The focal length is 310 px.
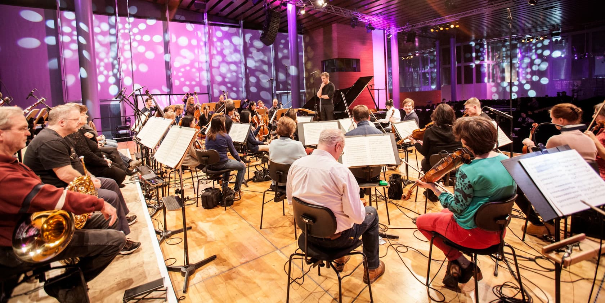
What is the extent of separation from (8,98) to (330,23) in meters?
10.8

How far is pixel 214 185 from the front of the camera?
575cm

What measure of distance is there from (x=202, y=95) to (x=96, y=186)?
10436mm

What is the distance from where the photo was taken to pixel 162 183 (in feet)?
12.7

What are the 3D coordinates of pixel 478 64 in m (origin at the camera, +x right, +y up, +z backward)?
(9.80, 4.85, -17.12)

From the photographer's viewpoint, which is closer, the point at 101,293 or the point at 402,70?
the point at 101,293

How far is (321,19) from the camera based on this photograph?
1248cm

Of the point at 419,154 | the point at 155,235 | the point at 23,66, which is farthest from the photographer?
the point at 23,66

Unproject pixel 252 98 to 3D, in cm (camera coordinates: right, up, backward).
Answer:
(-228, 243, -1419)

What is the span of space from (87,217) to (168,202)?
2.91 feet

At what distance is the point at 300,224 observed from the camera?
2.22 m

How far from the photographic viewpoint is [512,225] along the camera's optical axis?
3658 mm

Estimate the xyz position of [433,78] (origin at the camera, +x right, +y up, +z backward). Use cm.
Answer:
(756, 423, -1780)

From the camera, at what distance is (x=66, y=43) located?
33.4ft

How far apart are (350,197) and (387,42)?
14.2 meters

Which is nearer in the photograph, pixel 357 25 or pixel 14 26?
pixel 14 26

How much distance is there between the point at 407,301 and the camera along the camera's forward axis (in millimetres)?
2410

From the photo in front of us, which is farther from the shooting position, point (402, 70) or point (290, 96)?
point (402, 70)

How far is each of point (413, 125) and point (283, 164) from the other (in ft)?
8.72

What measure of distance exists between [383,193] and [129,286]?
3.73 meters

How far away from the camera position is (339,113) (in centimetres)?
871

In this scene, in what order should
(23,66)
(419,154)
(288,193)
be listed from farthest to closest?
1. (23,66)
2. (419,154)
3. (288,193)

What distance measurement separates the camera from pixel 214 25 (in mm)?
12938
